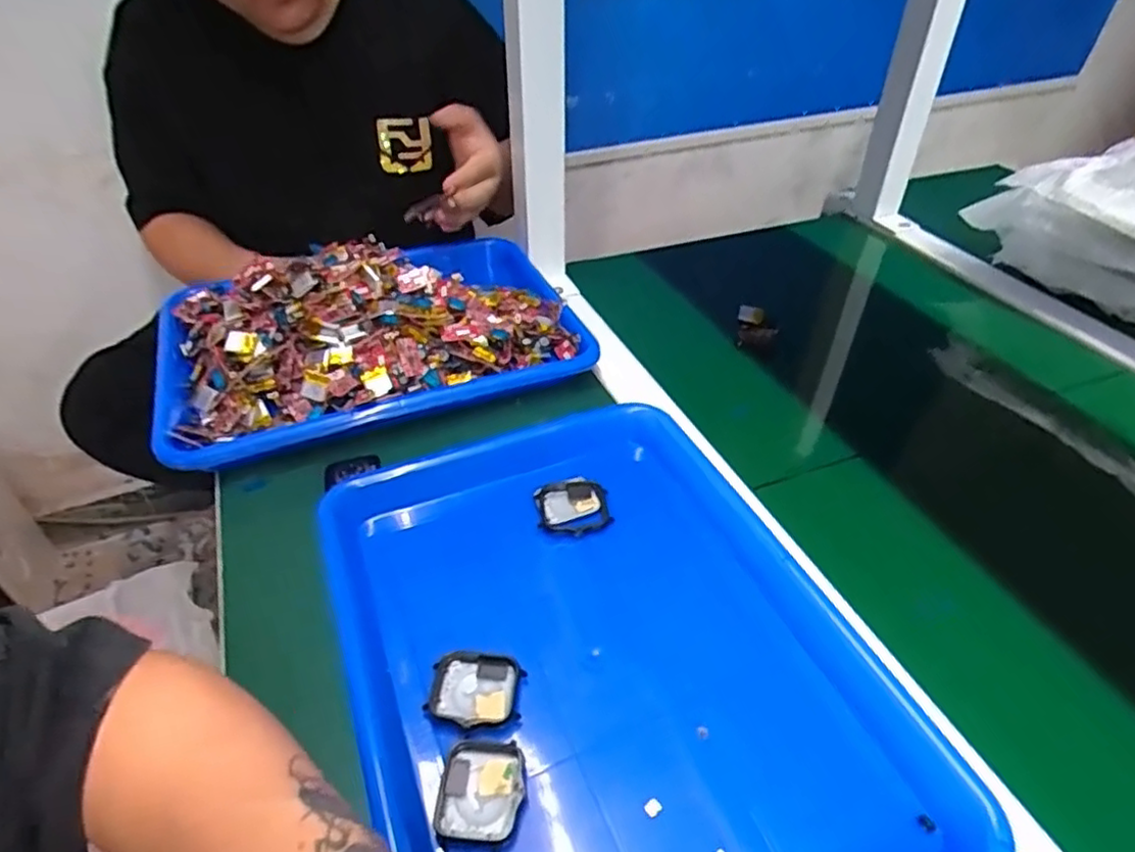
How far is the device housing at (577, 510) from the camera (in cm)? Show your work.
Edge pixels: (536, 506), (608, 507)
Physical span: about 4.8 cm
Apparent span = sqrt((608 - 536)^2 + (507 - 506)^2) = 72 px
Focal length: about 670 px
Depth = focal length * physical span / apparent span = 670 * 4.8 / 72 = 44.7 cm
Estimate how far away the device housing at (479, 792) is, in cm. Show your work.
Edge pixels: (479, 741), (479, 842)
Physical span: about 4.7 cm
Apparent span = 842 - 741 = 101 px
Depth = focal length * physical span / apparent span = 670 * 4.7 / 101 = 31.2 cm
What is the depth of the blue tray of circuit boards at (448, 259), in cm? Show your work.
Edge pixels: (152, 411), (593, 335)
Physical span: about 38.5 cm
Apparent span = sqrt((593 - 152)^2 + (411 - 335)^2) = 448 px
Depth = focal length * physical span / apparent span = 670 * 38.5 / 448 = 57.6 cm
